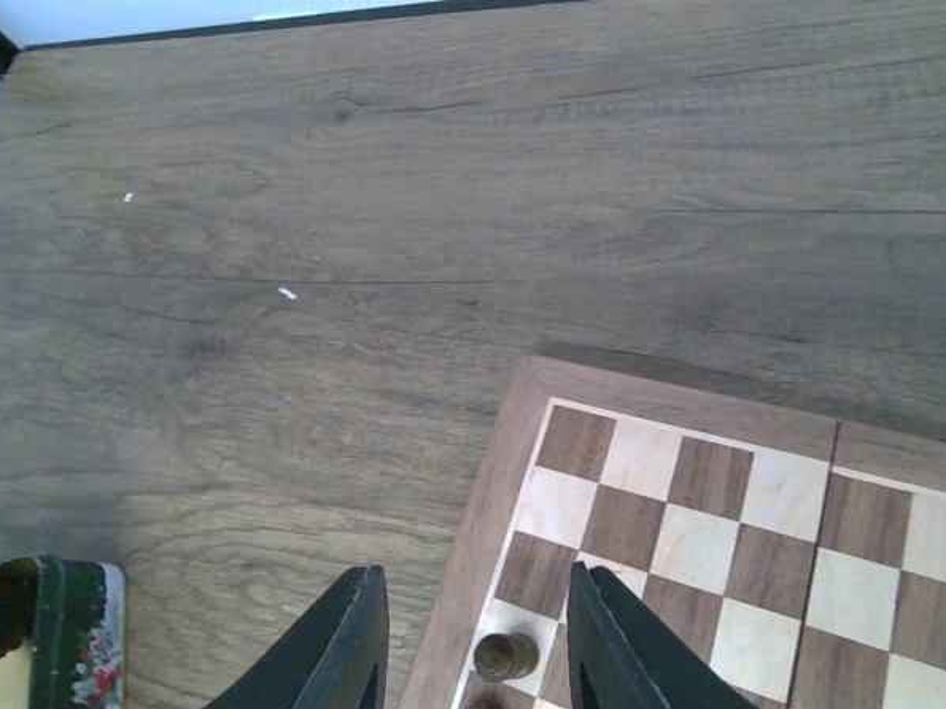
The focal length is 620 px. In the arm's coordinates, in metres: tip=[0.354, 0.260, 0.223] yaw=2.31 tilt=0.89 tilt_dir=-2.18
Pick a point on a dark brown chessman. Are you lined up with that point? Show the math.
Dark brown chessman: pixel (506, 655)
Going straight down, the gripper lands at: (595, 641)
Error right in the image ≈ -0.024 m
Error up in the image ≈ -0.006 m
Image right, in the arm's axes = (cos(yaw), sin(yaw)) = (cos(2.31), sin(2.31)) = (-0.674, 0.739)
Image up, in the arm's axes = (-sin(yaw), cos(yaw)) = (-0.739, -0.674)
Move = error right × image right + error up × image up = -0.024 × (-0.674, 0.739) + (-0.006) × (-0.739, -0.674) = (0.021, -0.014) m
Target = tip + move = (0.354, 0.260) + (0.021, -0.014) = (0.375, 0.246) m
Length of the move = √(0.021² + (-0.014)²) = 0.025 m
Lined up (within 0.02 m)? 0.025 ≥ 0.02, so no
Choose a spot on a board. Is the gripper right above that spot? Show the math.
Board: pixel (813, 573)
Going straight down, the gripper lands at: (595, 641)
Error right in the image ≈ 0.089 m
Error up in the image ≈ 0.025 m
Image right, in the arm's axes = (cos(yaw), sin(yaw)) = (cos(2.31), sin(2.31)) = (-0.674, 0.739)
Image up, in the arm's axes = (-sin(yaw), cos(yaw)) = (-0.739, -0.674)
Move = error right × image right + error up × image up = 0.089 × (-0.674, 0.739) + 0.025 × (-0.739, -0.674) = (-0.078, 0.049) m
Target = tip + move = (0.354, 0.260) + (-0.078, 0.049) = (0.276, 0.309) m
Length of the move = √((-0.078)² + 0.049²) = 0.092 m
Lined up (within 0.02 m)? 0.092 ≥ 0.02, so no
